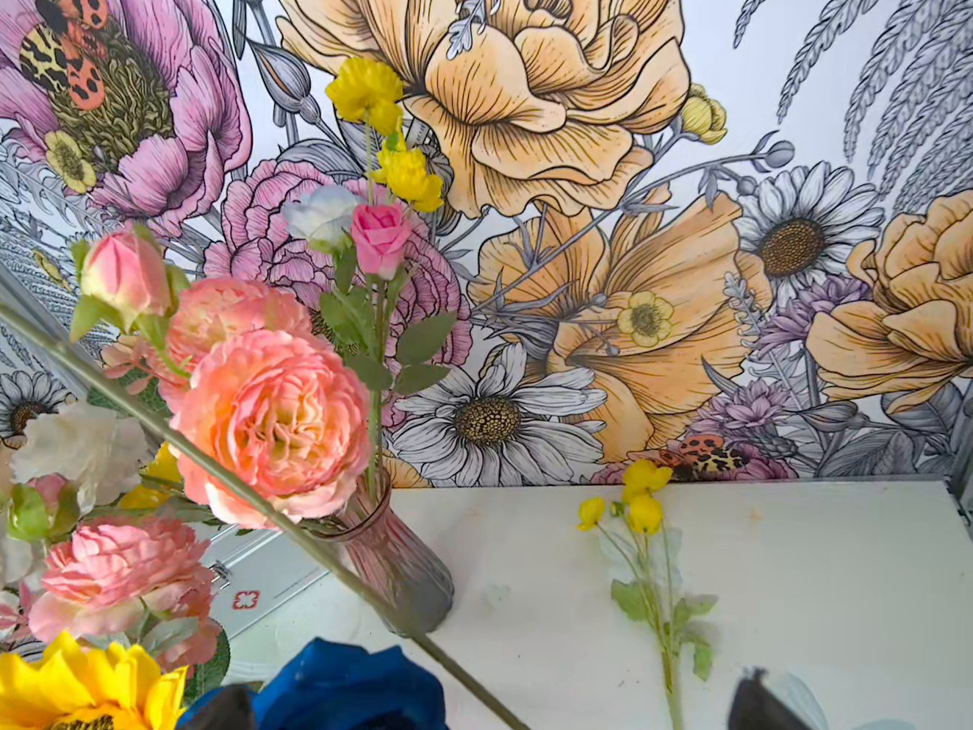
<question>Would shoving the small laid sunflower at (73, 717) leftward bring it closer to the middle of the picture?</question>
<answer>no</answer>
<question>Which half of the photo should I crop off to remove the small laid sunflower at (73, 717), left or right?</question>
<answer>left</answer>
